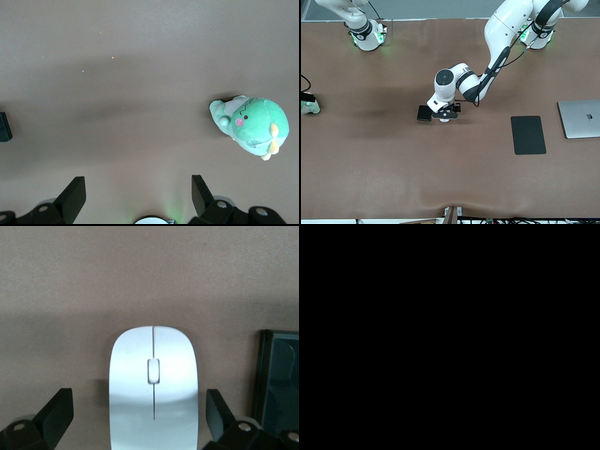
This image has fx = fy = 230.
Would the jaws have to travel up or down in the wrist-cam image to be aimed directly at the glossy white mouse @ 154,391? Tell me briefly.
It's up.

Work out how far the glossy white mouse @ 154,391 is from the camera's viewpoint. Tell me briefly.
134 mm from the camera.

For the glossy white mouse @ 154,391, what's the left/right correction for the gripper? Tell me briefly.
From here, 11 mm to the right.

